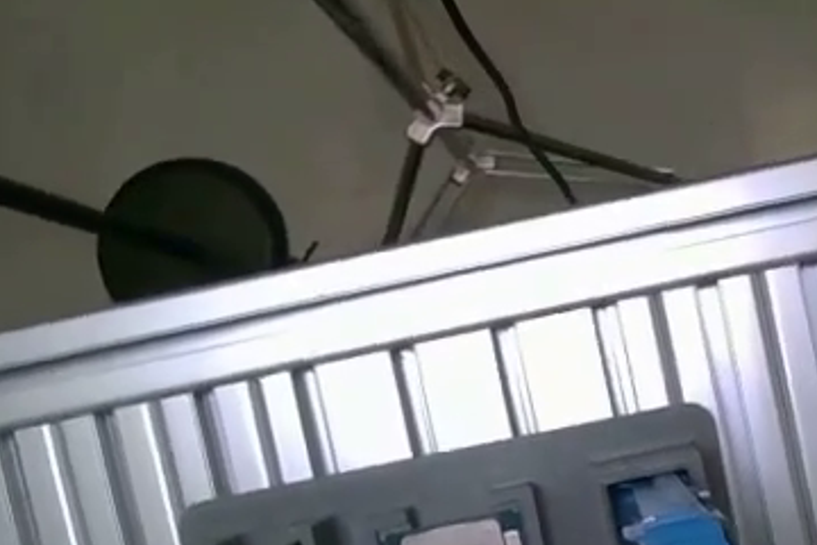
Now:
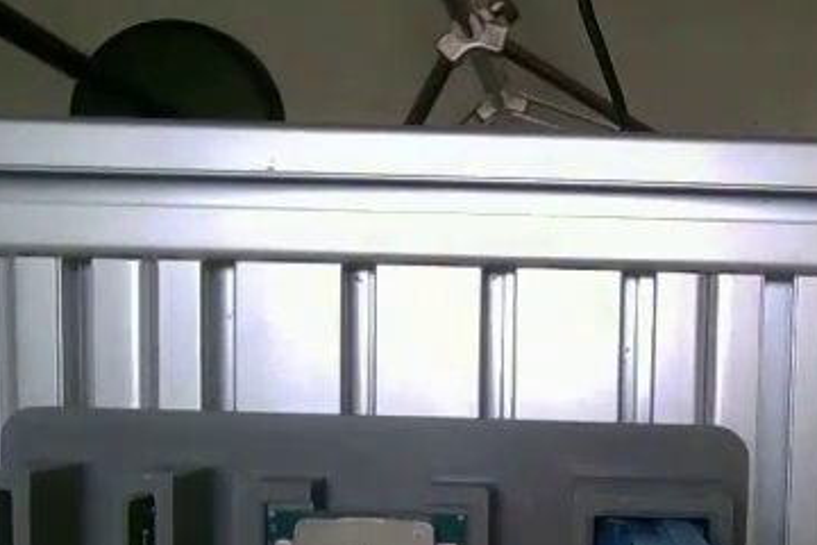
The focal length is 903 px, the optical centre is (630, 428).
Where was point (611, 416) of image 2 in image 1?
[608, 412]
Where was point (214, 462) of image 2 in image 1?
[332, 511]
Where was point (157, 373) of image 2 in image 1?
[277, 457]
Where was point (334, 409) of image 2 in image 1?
[408, 454]
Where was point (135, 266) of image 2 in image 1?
[244, 386]
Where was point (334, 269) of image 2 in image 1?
[384, 354]
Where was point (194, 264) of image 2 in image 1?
[284, 374]
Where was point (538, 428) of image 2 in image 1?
[556, 434]
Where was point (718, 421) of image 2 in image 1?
[686, 398]
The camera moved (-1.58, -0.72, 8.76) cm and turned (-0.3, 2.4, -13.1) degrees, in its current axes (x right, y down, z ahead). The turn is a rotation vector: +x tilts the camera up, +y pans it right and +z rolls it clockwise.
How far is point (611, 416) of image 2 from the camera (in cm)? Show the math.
In image 1: (608, 412)
Lens distortion: small
Corrected for the turn = (608, 412) rotated by (0.3, -2.4, 13.1) degrees = (575, 398)
Disparity in x = 575 - 611 = -36 px
Pixels from centre = 575 - 630 = -55 px
Depth = (focal length * move right - pixels from centre * move ahead) / disparity = (903 * (-1.58) - (-55) * 8.76) / (-36) = (-1426.74 - (-481.8)) / (-36) = -944.94 / (-36) = 26.2 cm
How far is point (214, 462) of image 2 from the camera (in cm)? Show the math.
In image 1: (332, 511)
Lens distortion: small
Corrected for the turn = (332, 511) rotated by (0.3, -2.4, 13.1) degrees = (279, 432)
Disparity in x = 279 - 214 = 65 px
Pixels from centre = 279 - 630 = -351 px
Depth = (focal length * move right - pixels from centre * move ahead) / disparity = (903 * (-1.58) - (-351) * 8.76) / 65 = (-1426.74 - (-3074.76)) / 65 = 1648.02 / 65 = 25.4 cm
